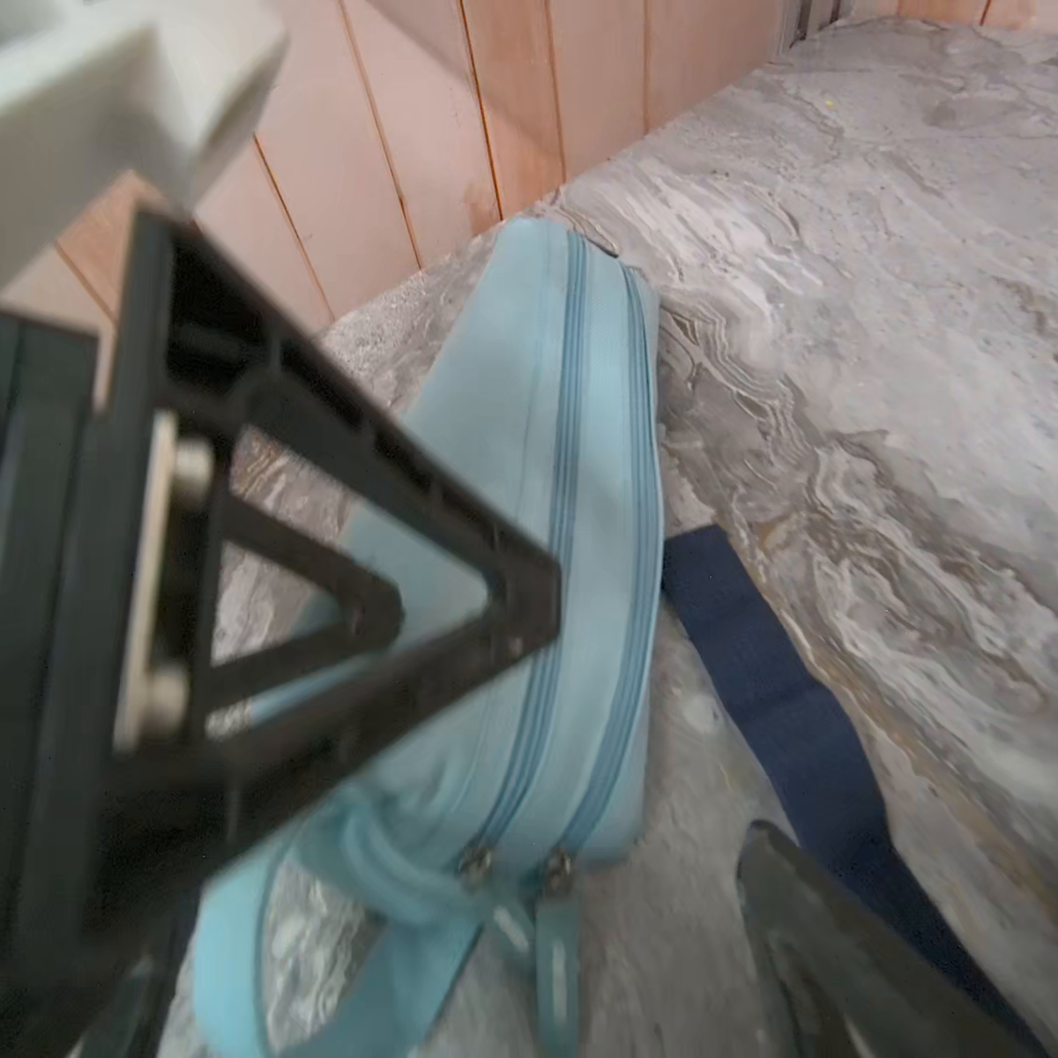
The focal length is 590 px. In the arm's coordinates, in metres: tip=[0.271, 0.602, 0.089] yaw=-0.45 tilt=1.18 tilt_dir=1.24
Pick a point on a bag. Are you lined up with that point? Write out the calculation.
Bag: at (497, 802)
Going straight down, the gripper lands at: (514, 903)
Error right in the picture ≈ 0.001 m
Error up in the picture ≈ 0.015 m
Picture right, in the arm's axes = (cos(yaw), sin(yaw)) = (cos(-0.45), sin(-0.45)) = (0.900, -0.435)
Picture up, in the arm's axes = (-sin(yaw), cos(yaw)) = (0.435, 0.900)
Move = error right * picture right + error up * picture up = 0.001 * (0.900, -0.435) + 0.015 * (0.435, 0.900) = (0.007, 0.013) m
New position = tip + move = (0.271, 0.602) + (0.007, 0.013) = (0.278, 0.615) m
Length of the move = sqrt(0.007^2 + 0.013^2) = 0.015 m
Lined up (within 0.02 m)? 0.015 < 0.02, so yes
